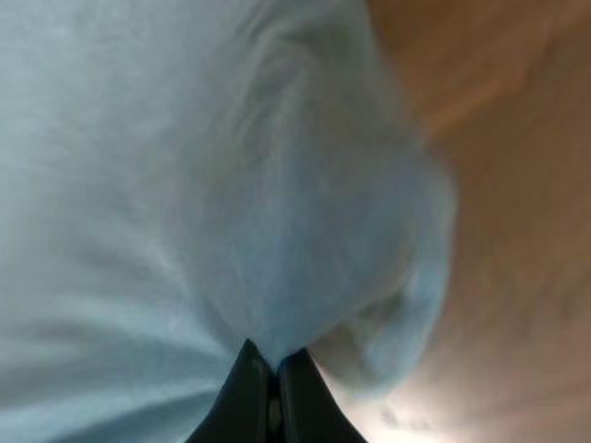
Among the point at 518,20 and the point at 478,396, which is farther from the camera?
the point at 478,396

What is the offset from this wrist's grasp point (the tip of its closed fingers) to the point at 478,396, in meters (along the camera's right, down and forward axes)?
(0.154, 0.108, 0.237)

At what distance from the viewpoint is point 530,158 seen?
12.20 inches

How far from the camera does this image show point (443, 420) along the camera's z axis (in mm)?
336

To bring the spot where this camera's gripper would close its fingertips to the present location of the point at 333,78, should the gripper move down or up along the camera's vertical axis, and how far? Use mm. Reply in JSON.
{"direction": "up", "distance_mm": 148}

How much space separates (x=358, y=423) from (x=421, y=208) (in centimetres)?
18.8

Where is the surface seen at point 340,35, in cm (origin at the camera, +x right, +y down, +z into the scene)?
(3.5, -14.6, 31.2)

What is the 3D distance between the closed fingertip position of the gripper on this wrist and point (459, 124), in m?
0.277

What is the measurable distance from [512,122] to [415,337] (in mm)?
184

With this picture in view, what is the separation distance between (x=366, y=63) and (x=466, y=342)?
0.236m

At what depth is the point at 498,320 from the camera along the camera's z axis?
12.77 inches

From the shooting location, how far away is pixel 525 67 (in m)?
0.304

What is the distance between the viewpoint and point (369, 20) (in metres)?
0.311

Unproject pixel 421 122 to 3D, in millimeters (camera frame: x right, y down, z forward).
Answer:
(98, -77, 317)

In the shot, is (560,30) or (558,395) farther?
(558,395)

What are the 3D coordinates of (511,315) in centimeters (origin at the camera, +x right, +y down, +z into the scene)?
(16.9, 7.4, 32.3)

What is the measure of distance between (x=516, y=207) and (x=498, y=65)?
4.22 inches

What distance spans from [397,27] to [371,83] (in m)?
0.045

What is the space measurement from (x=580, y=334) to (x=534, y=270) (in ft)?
0.198

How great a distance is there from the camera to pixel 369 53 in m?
0.316

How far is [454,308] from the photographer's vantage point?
0.327 meters

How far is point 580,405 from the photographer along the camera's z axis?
324mm

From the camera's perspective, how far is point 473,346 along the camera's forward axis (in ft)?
1.076
